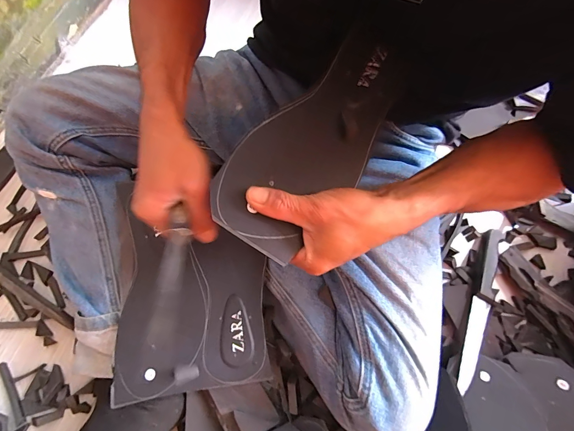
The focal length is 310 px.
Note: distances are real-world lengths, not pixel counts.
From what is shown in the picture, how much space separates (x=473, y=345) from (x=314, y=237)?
1.060 ft

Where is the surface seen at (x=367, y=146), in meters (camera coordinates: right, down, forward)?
(0.072, -0.063, 0.280)

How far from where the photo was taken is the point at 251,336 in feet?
1.222

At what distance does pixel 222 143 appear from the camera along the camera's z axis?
40.5cm

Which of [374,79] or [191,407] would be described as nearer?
[374,79]

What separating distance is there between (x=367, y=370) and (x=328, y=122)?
243 mm

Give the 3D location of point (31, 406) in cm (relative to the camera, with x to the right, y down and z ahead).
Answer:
(-33.4, 24.9, 39.0)

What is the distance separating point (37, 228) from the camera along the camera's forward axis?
0.472 m

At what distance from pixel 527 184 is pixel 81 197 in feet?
1.543

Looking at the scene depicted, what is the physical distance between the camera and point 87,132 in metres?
0.361

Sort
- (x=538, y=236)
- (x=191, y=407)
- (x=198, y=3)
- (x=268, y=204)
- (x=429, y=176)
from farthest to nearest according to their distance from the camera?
(x=538, y=236) > (x=191, y=407) > (x=198, y=3) > (x=429, y=176) > (x=268, y=204)

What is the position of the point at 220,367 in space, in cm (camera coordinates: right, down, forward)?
(-7.8, 17.5, 35.6)

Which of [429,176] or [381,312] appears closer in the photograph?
[429,176]

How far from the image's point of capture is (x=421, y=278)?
0.357m

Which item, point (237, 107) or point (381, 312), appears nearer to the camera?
point (381, 312)

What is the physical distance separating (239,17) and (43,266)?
61.6cm

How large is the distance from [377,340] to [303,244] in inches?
5.80

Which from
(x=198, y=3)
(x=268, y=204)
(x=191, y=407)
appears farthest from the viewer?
(x=191, y=407)

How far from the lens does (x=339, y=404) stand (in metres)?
0.327

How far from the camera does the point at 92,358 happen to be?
0.368m

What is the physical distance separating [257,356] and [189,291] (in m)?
0.113

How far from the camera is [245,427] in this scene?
1.131 ft

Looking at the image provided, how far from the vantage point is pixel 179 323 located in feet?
1.201
